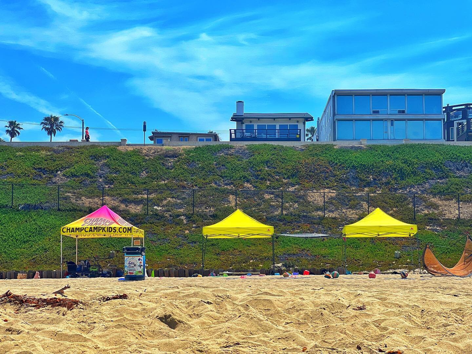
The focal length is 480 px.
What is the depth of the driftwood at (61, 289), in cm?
1000.4
